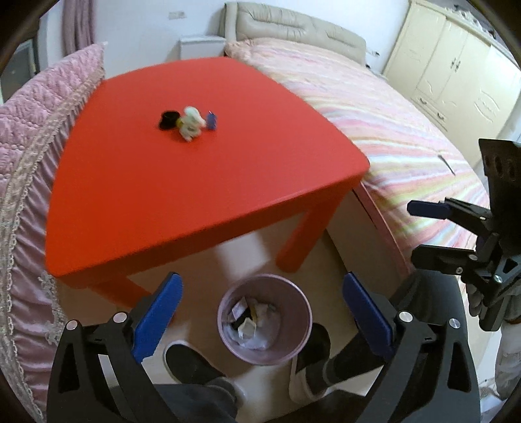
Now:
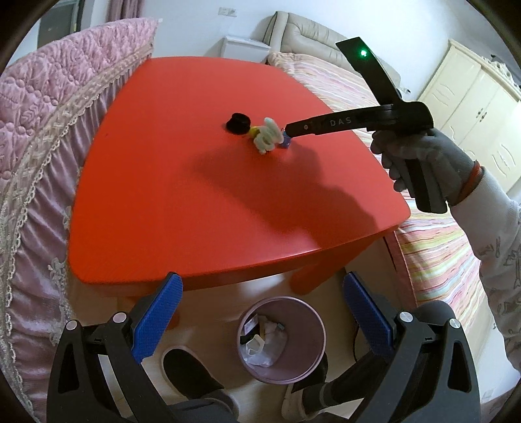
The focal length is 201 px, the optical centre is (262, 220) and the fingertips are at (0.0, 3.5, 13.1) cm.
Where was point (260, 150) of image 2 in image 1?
[185, 138]
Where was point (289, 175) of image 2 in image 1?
[223, 152]
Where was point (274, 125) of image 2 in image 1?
[194, 113]
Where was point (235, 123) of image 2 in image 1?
[166, 120]
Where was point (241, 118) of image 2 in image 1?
[169, 115]
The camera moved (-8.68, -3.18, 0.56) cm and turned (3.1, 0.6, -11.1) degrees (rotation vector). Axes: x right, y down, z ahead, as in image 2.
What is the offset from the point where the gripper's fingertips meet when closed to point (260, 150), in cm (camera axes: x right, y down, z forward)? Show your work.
In image 1: (185, 138)
Lens distortion: too large to triangulate
Estimated depth ≈ 25.6 cm
Right of the camera ≈ -0.3 cm
Down from the camera ≈ -9.3 cm
From the fingertips = (right, down, depth) - fingertips = (-0.3, -9.3, 25.6) - (0.0, 3.5, 13.1) = (-0.3, -12.8, 12.5) cm
Would closing now pinch that exact spot? no
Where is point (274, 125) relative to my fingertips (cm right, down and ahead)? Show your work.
In image 1: (194, 113)
Lens distortion: too large to triangulate
Estimated depth ≈ 24.2 cm
Right of the camera ≈ 1.6 cm
Down from the camera ≈ -12.5 cm
From the fingertips = (right, down, depth) - fingertips = (1.6, -12.5, 24.2) - (0.0, 3.5, 13.1) = (1.6, -16.0, 11.1) cm
Would closing now pinch that exact spot? no
